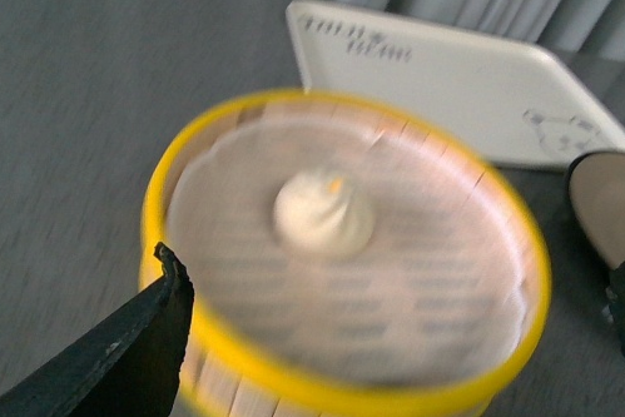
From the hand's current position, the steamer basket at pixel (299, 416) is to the left.
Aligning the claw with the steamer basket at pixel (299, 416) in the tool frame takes 0.029 m to the left and 0.110 m down.
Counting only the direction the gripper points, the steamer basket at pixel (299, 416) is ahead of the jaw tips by 0.046 m.
